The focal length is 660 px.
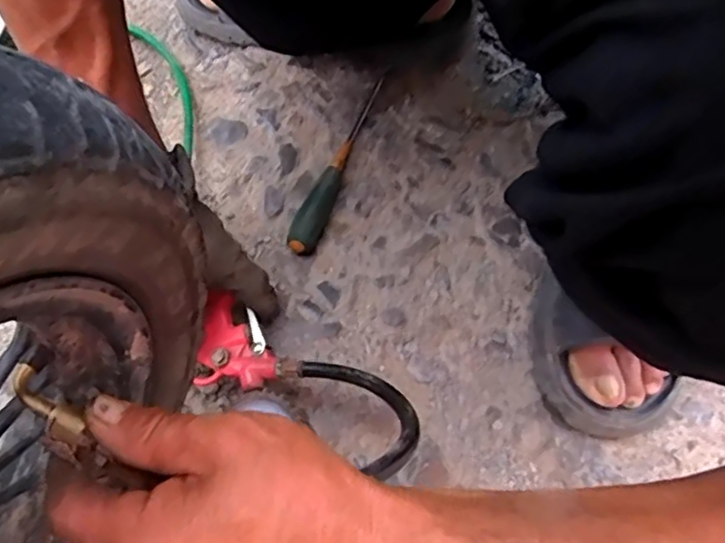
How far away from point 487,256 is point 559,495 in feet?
1.087

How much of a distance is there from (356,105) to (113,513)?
470 mm

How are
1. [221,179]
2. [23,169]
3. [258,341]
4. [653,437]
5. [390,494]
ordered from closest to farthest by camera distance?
[23,169] → [390,494] → [258,341] → [653,437] → [221,179]

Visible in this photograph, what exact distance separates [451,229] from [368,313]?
0.109 metres

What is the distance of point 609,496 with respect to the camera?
0.860 feet

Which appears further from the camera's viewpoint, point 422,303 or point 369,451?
point 422,303

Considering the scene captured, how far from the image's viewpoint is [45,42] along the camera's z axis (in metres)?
0.337

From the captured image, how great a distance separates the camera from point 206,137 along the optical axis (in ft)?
1.969

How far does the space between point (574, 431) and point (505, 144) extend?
260 millimetres

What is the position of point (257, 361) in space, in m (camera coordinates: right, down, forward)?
(-0.076, 0.065, 0.475)

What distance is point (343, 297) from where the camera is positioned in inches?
21.15

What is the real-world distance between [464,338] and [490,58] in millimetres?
320

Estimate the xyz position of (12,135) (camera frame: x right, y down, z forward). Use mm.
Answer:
(-82, -32, 149)

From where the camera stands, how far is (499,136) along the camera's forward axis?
0.626 m

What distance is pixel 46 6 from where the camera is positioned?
0.320 m

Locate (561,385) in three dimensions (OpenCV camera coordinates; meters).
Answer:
(0.144, 0.084, 0.506)

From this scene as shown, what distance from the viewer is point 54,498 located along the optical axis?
0.238 m

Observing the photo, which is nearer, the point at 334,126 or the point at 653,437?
the point at 653,437

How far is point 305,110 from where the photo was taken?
61.6 cm

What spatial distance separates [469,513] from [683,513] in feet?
0.245

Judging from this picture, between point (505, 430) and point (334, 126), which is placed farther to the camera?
point (334, 126)

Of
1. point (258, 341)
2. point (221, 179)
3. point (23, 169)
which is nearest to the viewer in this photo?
point (23, 169)

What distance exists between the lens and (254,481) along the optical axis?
8.88 inches
